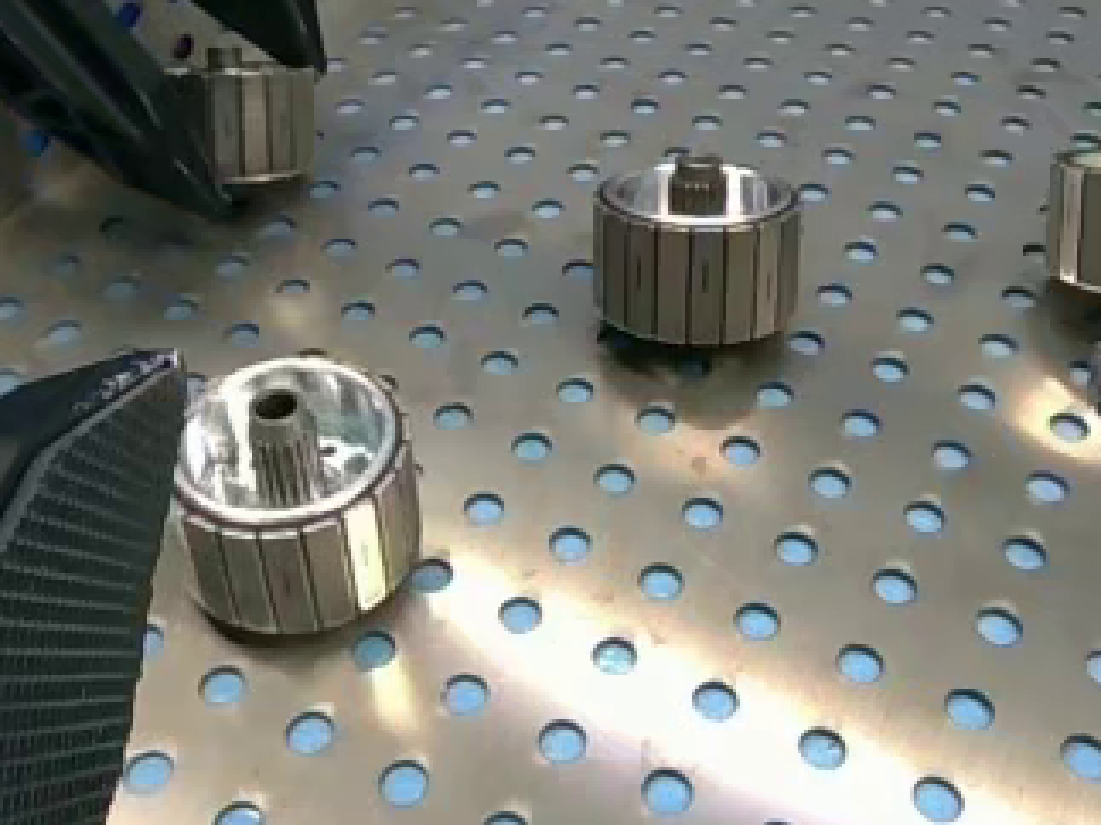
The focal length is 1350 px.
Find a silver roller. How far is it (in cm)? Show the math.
Pixel: (294, 451)
Edges: (296, 359), (296, 632)
Apparent size = 632 - 359 = 273 px
True size ≈ 4.1 cm
Depth = focal length × true size / apparent size = 1350 × 4.1 / 273 = 20.3 cm
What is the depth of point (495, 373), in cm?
24.8
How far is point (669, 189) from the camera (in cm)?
24.4
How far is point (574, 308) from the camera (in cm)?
26.0
